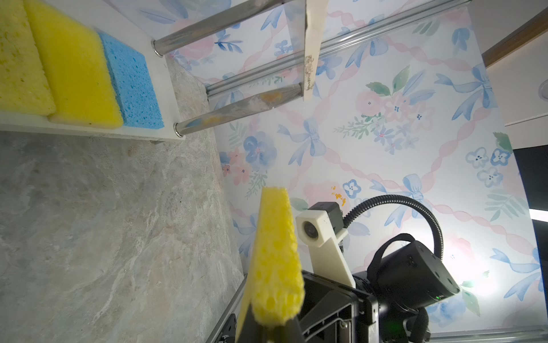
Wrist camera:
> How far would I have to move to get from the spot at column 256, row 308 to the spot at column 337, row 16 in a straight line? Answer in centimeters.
About 76.3cm
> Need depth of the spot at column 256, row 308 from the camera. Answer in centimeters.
About 6.2cm
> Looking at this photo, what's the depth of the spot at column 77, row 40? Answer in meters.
About 0.224m
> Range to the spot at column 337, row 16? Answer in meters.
About 0.594m
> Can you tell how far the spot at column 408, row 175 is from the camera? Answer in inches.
About 25.9in
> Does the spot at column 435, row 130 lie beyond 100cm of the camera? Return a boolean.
False
